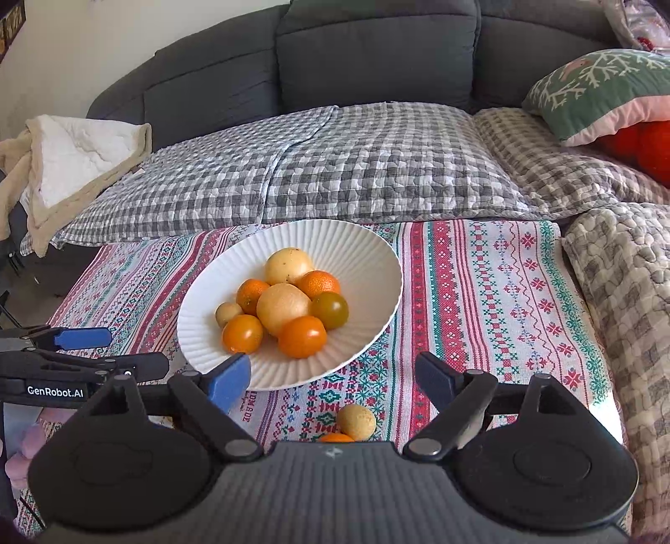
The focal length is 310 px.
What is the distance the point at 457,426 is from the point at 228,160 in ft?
1.886

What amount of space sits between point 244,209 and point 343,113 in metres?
0.446

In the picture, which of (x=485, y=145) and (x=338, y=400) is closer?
(x=338, y=400)

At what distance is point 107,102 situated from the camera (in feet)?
3.171

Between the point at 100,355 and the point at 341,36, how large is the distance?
0.903m

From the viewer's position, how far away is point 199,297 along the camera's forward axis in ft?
0.979

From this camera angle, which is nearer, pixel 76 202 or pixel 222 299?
pixel 222 299

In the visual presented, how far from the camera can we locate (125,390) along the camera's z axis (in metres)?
0.067

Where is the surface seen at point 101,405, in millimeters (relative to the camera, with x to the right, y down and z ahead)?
(-61, 32, 61)

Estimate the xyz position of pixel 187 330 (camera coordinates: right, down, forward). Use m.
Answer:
(-0.132, 0.043, 0.262)

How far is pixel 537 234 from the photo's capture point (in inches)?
10.93

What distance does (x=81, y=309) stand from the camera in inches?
15.48

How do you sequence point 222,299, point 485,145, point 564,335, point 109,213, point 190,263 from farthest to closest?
point 109,213 > point 485,145 > point 190,263 > point 222,299 > point 564,335

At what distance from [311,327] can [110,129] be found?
4.334ft

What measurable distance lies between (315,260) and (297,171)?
7.06 inches

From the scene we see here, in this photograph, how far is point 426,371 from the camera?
0.124 meters

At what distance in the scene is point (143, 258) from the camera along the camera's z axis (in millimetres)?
449

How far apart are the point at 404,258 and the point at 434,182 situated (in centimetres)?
11.9

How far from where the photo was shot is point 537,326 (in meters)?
0.227

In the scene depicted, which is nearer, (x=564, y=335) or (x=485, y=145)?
(x=564, y=335)

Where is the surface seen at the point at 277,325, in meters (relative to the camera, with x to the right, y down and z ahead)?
(-0.043, 0.033, 0.244)

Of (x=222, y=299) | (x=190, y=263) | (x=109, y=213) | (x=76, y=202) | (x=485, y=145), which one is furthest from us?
(x=76, y=202)

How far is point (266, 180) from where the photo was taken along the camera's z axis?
17.19 inches
